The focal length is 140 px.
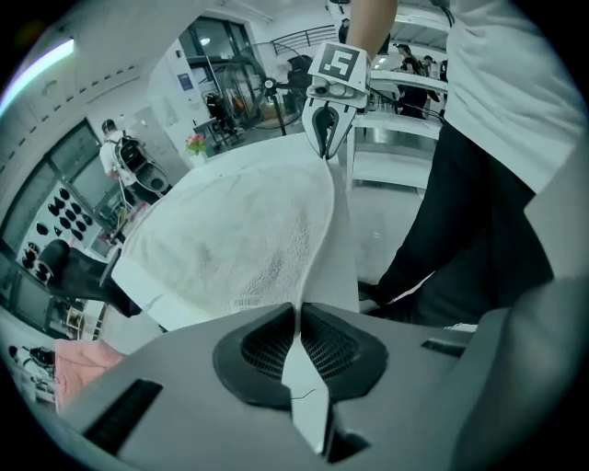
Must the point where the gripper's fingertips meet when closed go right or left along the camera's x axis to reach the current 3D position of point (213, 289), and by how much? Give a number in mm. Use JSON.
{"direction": "left", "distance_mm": 107}

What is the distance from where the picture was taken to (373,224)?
1.026m

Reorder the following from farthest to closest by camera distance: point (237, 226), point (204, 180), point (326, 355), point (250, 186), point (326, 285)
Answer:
point (204, 180) > point (250, 186) > point (237, 226) > point (326, 285) > point (326, 355)

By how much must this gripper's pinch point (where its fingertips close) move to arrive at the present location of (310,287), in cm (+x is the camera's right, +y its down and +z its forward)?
(0.8, 0.2, 3.1)

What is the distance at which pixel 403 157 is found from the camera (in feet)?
4.022

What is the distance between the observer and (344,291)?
13.6 centimetres

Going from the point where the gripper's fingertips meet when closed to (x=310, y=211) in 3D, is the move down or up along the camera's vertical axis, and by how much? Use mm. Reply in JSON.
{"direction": "up", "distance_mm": 88}

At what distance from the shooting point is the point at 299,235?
17.6cm

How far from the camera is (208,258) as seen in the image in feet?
0.598

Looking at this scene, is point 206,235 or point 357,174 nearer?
point 206,235

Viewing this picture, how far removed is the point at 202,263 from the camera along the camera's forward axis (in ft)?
0.587

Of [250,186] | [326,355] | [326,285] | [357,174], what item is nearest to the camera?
[326,355]

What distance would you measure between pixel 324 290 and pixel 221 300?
115 mm

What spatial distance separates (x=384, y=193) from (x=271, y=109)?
4.686 m

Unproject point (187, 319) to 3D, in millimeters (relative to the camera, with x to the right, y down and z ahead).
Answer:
(-136, 107, 132)

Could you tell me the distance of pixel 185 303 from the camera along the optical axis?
0.477 ft

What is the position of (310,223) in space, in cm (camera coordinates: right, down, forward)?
(2.1, -1.6, 18.5)

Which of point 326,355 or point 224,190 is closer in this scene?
point 326,355

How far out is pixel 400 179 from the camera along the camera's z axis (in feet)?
3.410

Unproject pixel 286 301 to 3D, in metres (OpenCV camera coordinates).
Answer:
(-0.009, 0.068, 0.133)

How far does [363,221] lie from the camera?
1.059m

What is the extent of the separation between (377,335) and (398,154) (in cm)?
198.6

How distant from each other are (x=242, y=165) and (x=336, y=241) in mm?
399

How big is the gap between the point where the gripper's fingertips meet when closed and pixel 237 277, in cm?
8.7

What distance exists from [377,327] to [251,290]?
12.3 centimetres

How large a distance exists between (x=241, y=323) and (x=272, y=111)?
5.470 meters

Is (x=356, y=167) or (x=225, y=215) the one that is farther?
(x=356, y=167)
